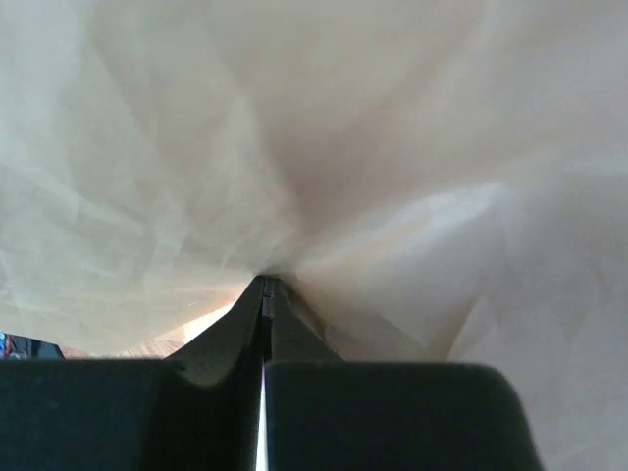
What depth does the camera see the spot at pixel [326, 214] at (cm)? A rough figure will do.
13
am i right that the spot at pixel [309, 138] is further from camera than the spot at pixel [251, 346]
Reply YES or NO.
YES.
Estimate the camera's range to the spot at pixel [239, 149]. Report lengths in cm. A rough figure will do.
12
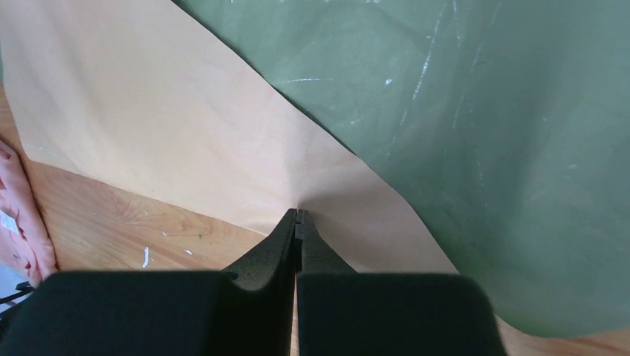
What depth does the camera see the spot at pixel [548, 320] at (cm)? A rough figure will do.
11
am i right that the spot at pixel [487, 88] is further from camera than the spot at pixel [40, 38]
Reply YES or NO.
NO.
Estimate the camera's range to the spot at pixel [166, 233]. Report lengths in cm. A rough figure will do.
23
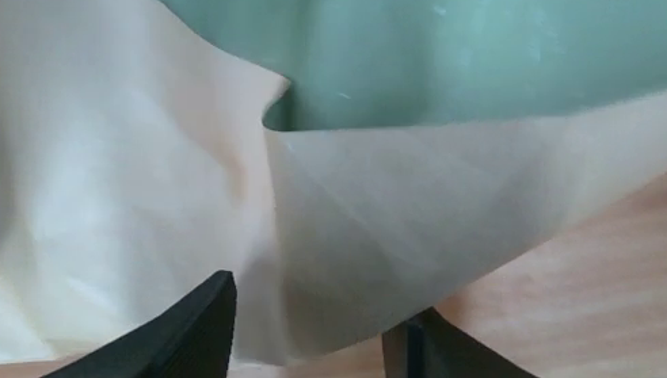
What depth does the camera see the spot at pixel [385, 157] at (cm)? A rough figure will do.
17
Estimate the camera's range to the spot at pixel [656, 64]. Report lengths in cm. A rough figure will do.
16
